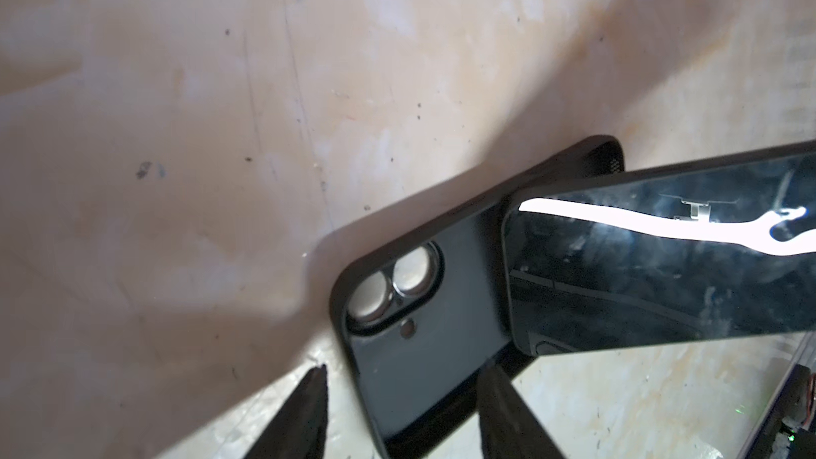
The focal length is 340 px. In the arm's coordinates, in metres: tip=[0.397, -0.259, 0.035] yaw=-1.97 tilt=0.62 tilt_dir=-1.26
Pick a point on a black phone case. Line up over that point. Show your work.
Black phone case: pixel (414, 374)
Where the gripper would land: (368, 352)
Gap right in the image: about 0.018 m
Gap up in the image: about -0.013 m
Image right, in the arm's axes = (cos(yaw), sin(yaw)) = (cos(-1.97), sin(-1.97)) = (-0.389, -0.921)
Image up, in the arm's axes = (-sin(yaw), cos(yaw)) = (0.921, -0.389)
Move = gap right * image right + gap up * image up = 0.018 * (-0.389, -0.921) + (-0.013) * (0.921, -0.389) = (-0.019, -0.012) m
Target = tip + move = (0.397, -0.259) + (-0.019, -0.012) = (0.378, -0.271) m
Length of the move = sqrt((-0.019)^2 + (-0.012)^2) = 0.022 m
Lined up before the move (within 0.02 m)? 0.022 >= 0.02, so no
